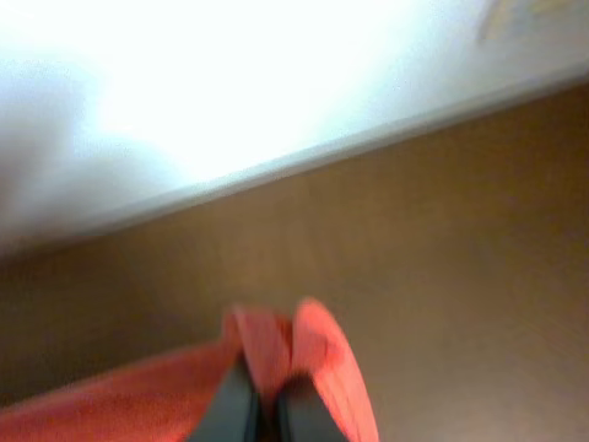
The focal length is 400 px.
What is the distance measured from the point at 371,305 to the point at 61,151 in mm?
369

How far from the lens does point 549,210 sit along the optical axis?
0.49 m

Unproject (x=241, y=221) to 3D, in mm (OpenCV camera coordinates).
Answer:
(-69, 1, 507)

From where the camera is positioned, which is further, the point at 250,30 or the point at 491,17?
the point at 491,17

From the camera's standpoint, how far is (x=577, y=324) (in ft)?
1.44

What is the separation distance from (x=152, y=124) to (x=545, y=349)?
18.41 inches

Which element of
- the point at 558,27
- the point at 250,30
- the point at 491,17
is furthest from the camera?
the point at 558,27

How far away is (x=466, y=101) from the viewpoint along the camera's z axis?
53.2 cm

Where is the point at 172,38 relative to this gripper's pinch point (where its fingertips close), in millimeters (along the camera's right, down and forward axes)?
(-92, -182, 219)

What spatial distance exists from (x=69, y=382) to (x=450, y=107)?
0.58 m

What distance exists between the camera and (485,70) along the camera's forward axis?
19.04 inches

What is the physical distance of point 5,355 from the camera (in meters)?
0.46

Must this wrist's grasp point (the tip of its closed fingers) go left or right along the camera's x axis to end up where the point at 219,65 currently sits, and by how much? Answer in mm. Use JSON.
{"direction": "left", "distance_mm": 61}

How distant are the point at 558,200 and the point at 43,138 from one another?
569 millimetres

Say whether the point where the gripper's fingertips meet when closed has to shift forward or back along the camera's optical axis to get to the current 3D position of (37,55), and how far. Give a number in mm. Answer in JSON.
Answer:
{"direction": "forward", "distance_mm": 194}

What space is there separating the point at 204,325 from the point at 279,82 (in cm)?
28.4

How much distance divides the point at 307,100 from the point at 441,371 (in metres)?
0.32

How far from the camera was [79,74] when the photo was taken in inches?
12.41

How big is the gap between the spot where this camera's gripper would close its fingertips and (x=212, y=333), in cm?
38.6

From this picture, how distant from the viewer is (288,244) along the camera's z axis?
492 mm

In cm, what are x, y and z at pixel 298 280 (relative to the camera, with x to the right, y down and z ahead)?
(0.4, 7.0, 47.5)

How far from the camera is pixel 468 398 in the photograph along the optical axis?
0.42 meters

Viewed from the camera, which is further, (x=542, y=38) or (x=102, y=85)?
(x=542, y=38)

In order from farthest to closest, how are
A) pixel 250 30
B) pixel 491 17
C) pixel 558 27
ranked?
1. pixel 558 27
2. pixel 491 17
3. pixel 250 30

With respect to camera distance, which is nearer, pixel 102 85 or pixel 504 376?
pixel 102 85

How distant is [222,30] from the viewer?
1.055 feet

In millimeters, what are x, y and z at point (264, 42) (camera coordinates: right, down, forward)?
(-27, -156, 346)
